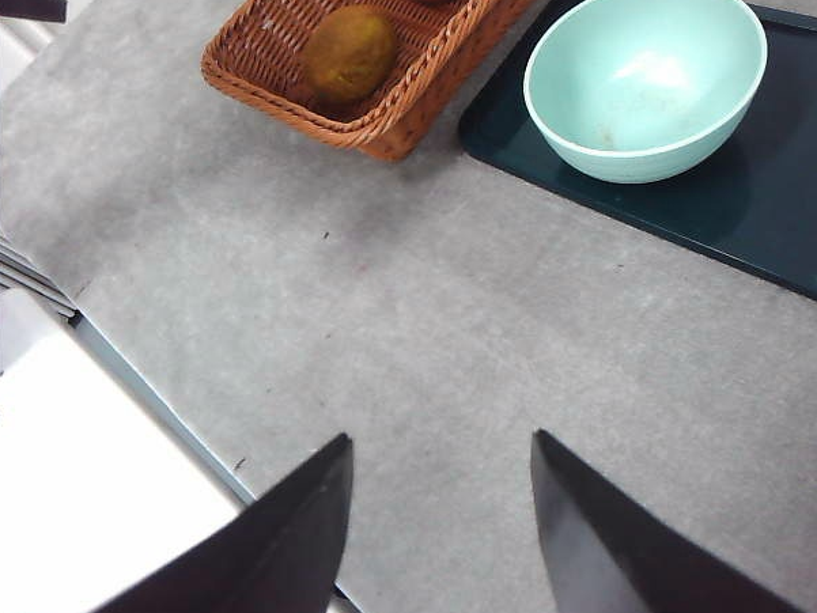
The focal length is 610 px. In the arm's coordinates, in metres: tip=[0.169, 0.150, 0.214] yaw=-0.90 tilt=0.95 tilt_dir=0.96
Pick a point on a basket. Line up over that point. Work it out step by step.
Basket: at (388, 124)
Where the gripper would land: (593, 571)
Error right in the picture ~ -0.080 m
Error up in the picture ~ 0.238 m
Picture right, in the arm's axes = (cos(yaw), sin(yaw)) = (cos(-0.90), sin(-0.90)) = (0.622, -0.783)
Picture up, in the arm's axes = (-sin(yaw), cos(yaw)) = (0.783, 0.622)
Move = error right * picture right + error up * picture up = -0.080 * (0.622, -0.783) + 0.238 * (0.783, 0.622) = (0.137, 0.211) m
New position = tip + move = (0.169, 0.150) + (0.137, 0.211) = (0.306, 0.361) m
Length of the move = sqrt(0.137**2 + 0.211**2) = 0.252 m
Lined up before moving (within 0.02 m)? 0.252 >= 0.02, so no
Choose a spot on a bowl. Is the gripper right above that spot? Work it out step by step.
Bowl: at (645, 76)
Where the gripper would land: (593, 571)
Error right in the picture ~ 0.067 m
Error up in the picture ~ 0.271 m
Picture right, in the arm's axes = (cos(yaw), sin(yaw)) = (cos(-0.90), sin(-0.90)) = (0.622, -0.783)
Picture up, in the arm's axes = (-sin(yaw), cos(yaw)) = (0.783, 0.622)
Move = error right * picture right + error up * picture up = 0.067 * (0.622, -0.783) + 0.271 * (0.783, 0.622) = (0.254, 0.116) m
New position = tip + move = (0.169, 0.150) + (0.254, 0.116) = (0.423, 0.266) m
Length of the move = sqrt(0.254**2 + 0.116**2) = 0.279 m
Lined up (within 0.02 m)? 0.279 >= 0.02, so no
